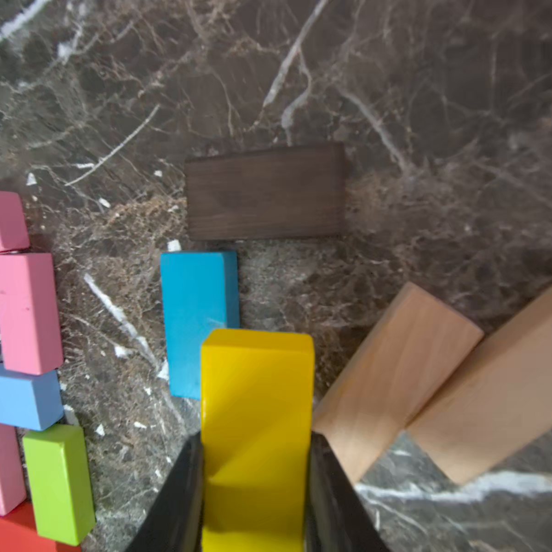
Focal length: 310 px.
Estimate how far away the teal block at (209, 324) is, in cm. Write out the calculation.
Physical size ~ 3.2 cm
Opposite edges: (165, 327), (239, 323)
Size in the image = sqrt((239 - 165)**2 + (327 - 323)**2) = 74 px
Distance from the camera = focal length * physical size / size in the image = 310 * 3.2 / 74 = 13.4 cm
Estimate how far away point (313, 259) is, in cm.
12.4
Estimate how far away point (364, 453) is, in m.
0.113
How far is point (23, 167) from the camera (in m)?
0.168
